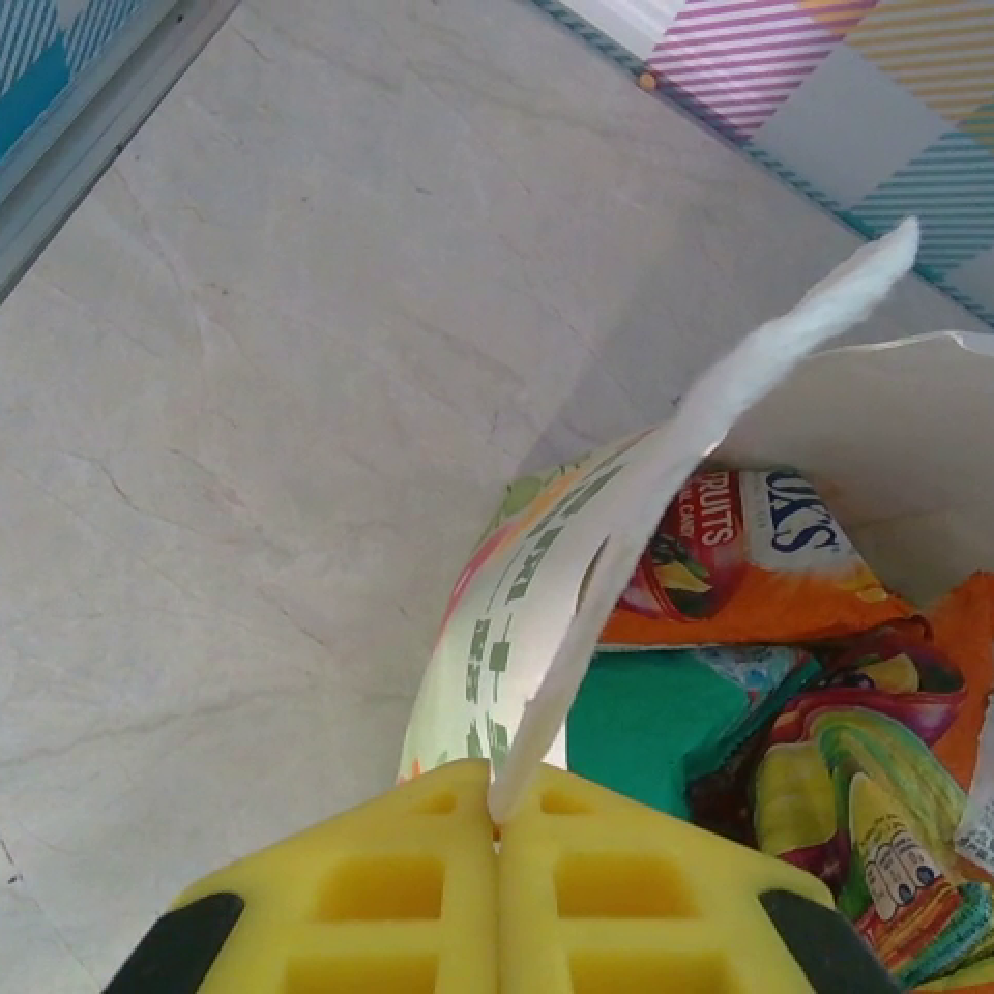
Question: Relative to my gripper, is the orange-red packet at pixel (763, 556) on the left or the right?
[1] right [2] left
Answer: 1

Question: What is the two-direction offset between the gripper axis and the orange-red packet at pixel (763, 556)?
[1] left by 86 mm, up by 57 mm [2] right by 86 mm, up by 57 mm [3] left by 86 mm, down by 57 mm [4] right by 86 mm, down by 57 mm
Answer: 4

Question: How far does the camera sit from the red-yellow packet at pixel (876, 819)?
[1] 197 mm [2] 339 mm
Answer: 1

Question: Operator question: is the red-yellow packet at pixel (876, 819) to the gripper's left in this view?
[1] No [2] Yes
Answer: 1

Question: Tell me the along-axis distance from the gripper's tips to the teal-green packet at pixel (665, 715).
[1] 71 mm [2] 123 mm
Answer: 2

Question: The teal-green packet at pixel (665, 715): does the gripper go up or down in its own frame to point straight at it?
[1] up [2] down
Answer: 2

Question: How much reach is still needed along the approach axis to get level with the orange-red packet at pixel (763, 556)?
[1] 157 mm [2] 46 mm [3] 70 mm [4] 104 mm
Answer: 1

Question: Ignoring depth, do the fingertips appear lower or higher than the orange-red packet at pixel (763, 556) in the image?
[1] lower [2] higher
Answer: 1

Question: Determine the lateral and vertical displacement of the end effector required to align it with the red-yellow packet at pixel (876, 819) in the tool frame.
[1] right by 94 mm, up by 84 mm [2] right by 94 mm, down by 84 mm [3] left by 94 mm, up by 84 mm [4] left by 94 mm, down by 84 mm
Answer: 2

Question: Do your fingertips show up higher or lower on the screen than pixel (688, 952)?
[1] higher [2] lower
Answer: 1

